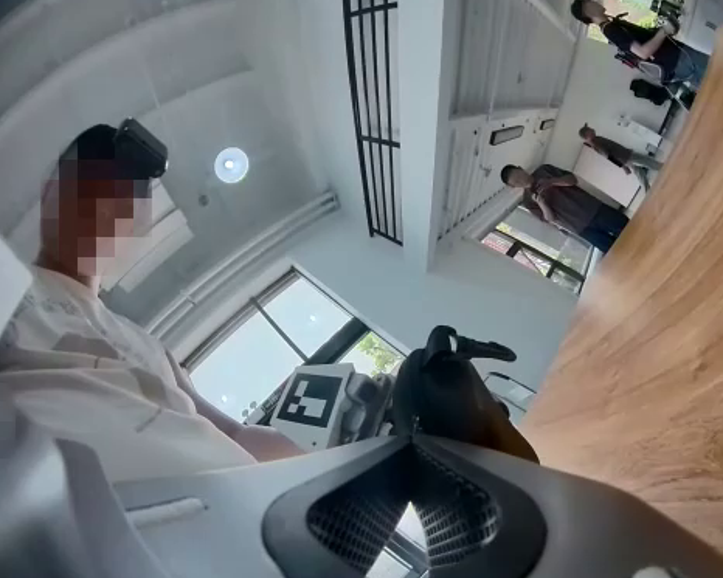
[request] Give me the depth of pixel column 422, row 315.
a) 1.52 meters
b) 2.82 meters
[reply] b
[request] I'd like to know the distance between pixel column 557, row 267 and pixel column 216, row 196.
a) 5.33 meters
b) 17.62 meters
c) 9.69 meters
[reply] a
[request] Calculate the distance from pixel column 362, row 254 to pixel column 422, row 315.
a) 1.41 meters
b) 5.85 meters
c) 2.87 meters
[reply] a
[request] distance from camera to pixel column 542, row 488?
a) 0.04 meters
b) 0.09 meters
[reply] a
